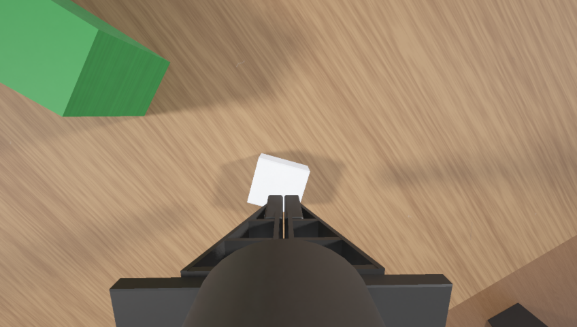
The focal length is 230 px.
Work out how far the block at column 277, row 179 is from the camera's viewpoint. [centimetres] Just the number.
20.0

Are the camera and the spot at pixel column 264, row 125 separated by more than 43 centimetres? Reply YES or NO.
NO

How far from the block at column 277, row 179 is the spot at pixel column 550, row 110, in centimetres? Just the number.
26.5

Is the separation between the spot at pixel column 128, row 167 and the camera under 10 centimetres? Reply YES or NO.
NO

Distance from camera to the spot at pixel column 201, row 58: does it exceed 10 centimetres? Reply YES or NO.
YES

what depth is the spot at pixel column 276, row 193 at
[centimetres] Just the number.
20.3

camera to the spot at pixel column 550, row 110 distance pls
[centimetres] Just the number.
21.6

